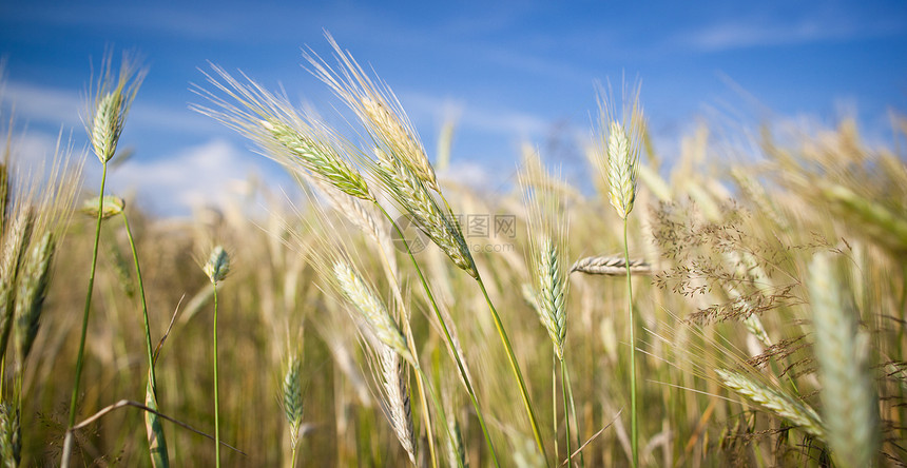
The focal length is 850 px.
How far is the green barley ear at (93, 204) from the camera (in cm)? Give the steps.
Endpoints: (81, 210), (125, 204)
Actual size ≈ 2.5 cm
Size in pixels = √((125 - 81)² + (210 - 204)²) = 44 px
Depth = focal length × actual size / size in pixels = 850 × 2.5 / 44 = 48.3 cm
